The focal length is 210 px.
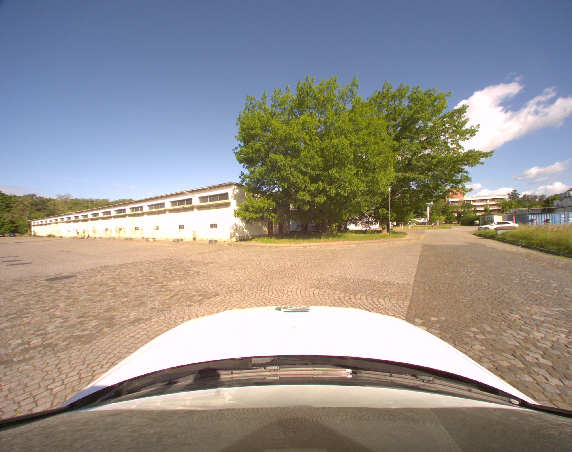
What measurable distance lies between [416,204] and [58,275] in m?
29.8

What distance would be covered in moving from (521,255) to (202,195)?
24580mm

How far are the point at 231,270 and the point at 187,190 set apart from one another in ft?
65.2

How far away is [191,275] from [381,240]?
16.6 m

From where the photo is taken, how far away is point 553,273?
21.0ft

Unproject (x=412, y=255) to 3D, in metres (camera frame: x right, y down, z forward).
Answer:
(5.86, 1.44, 10.24)

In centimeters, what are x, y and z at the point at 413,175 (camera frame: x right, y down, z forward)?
(1324, -517, 2289)

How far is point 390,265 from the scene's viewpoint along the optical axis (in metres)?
7.81

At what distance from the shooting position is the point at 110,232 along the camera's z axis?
123 feet

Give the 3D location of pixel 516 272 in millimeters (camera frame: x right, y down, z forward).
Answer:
(6825, 1424, 6458)

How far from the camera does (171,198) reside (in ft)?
86.9

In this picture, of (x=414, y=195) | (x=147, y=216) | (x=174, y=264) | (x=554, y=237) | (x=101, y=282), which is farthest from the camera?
(x=147, y=216)

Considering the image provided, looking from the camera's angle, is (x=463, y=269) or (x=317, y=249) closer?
(x=463, y=269)

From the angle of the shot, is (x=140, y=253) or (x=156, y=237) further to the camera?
(x=156, y=237)

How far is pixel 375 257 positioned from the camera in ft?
32.9

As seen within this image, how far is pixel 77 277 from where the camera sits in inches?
274

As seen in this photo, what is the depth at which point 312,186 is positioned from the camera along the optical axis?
50.2ft

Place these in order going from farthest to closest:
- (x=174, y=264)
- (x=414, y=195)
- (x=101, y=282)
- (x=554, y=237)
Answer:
(x=414, y=195) > (x=554, y=237) > (x=174, y=264) > (x=101, y=282)

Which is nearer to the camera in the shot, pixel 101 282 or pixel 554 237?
pixel 101 282

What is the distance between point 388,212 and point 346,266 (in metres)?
22.0

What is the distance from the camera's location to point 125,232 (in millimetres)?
34337

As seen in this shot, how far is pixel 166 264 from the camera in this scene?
8998 millimetres

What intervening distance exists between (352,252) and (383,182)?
23.8 ft
